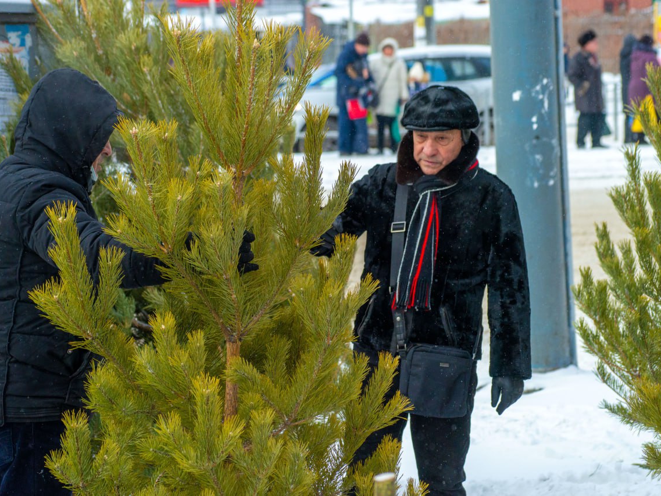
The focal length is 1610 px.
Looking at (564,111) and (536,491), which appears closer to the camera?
(536,491)

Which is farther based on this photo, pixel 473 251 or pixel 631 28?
pixel 631 28

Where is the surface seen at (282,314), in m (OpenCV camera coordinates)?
(-0.12, 0.17, 4.05)

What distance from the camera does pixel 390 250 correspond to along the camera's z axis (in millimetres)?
5392

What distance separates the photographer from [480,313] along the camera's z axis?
537cm

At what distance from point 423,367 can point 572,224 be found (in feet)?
41.5

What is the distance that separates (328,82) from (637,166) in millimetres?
23793

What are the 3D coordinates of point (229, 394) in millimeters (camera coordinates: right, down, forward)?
(-241, 349, 3841)

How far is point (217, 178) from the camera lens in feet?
11.2

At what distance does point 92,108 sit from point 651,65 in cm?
229

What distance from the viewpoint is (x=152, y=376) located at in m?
3.51

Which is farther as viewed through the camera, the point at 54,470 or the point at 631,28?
the point at 631,28

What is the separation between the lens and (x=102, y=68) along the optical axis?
721 cm

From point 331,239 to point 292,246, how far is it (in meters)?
1.23

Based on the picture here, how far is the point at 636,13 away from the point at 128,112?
54.4 meters

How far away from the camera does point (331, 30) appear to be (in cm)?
5084

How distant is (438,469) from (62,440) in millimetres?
1858

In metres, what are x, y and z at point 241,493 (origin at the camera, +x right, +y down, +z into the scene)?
(-0.20, 0.55, 3.58)

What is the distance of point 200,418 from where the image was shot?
328 centimetres

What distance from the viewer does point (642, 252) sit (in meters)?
5.58

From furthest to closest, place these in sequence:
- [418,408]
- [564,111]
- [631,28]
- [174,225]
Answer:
1. [631,28]
2. [564,111]
3. [418,408]
4. [174,225]

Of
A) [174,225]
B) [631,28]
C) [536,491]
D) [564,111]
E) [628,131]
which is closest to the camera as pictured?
[174,225]

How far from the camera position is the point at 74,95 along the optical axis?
4083mm
